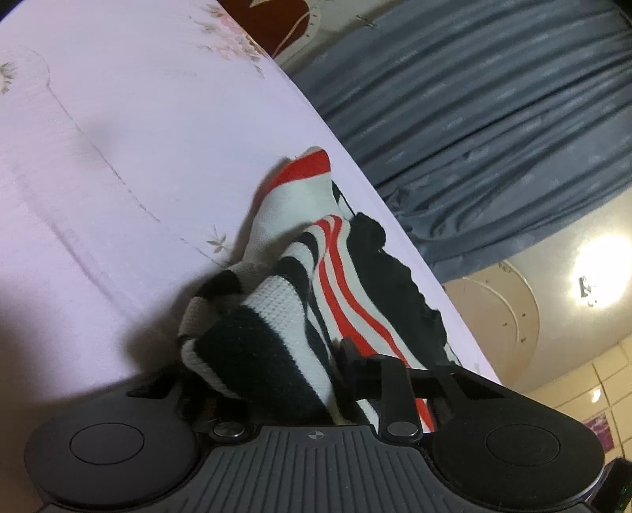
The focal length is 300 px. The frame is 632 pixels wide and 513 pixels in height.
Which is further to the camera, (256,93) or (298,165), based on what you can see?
(256,93)

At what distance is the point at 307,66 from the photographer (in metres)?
1.183

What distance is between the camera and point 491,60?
0.985 metres

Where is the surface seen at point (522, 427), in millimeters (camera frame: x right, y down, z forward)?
(50, 38, 51)

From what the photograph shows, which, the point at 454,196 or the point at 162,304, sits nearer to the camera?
the point at 162,304

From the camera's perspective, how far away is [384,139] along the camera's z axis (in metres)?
1.333

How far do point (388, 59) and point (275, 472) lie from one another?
5.050 feet

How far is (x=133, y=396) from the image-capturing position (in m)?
0.068

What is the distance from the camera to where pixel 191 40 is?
0.200m

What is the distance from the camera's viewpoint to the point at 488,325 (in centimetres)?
180.5

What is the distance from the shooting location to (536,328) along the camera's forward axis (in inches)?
69.21

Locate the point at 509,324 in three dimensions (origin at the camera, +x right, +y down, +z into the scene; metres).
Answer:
(1.383, 0.367, 1.774)

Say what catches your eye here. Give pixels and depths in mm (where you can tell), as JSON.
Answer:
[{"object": "sweater", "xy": [277, 315]}, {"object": "bedsheet", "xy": [117, 158], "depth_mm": 98}]

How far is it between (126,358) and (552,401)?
10.313 feet

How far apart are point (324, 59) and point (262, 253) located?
1.440 metres

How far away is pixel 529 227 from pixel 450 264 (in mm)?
533

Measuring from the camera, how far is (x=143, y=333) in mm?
85

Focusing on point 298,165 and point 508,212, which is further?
point 508,212
